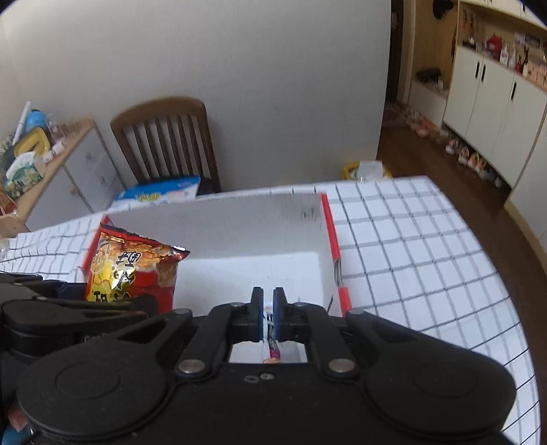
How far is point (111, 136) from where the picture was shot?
88.9 cm

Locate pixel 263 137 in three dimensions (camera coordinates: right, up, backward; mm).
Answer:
(-20, 412, -1035)

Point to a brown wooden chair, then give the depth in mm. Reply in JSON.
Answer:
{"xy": [165, 140], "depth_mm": 953}

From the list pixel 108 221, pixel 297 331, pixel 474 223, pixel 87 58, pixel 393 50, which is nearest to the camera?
pixel 297 331

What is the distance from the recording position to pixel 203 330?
0.075m

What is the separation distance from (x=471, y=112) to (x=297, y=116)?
64.64 inches

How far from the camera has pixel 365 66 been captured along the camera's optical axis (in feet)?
2.682

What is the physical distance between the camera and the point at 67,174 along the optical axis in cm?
66.0

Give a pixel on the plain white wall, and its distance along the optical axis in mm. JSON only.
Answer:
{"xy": [239, 68], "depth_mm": 795}

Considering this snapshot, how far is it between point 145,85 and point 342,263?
941 millimetres

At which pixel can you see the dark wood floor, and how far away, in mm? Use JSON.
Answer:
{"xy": [410, 150], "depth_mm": 1789}

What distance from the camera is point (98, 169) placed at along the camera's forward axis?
2.809 feet

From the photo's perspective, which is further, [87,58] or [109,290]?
[87,58]

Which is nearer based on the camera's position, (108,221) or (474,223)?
(108,221)

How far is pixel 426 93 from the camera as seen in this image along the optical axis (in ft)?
6.149

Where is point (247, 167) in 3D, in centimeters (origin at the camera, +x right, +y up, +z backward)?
(-9.8, 30.2, -113.9)

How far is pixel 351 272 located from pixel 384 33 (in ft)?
3.243

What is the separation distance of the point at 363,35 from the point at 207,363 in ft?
3.604

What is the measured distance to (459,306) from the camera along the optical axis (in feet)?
0.849

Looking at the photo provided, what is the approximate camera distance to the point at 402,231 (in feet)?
1.147
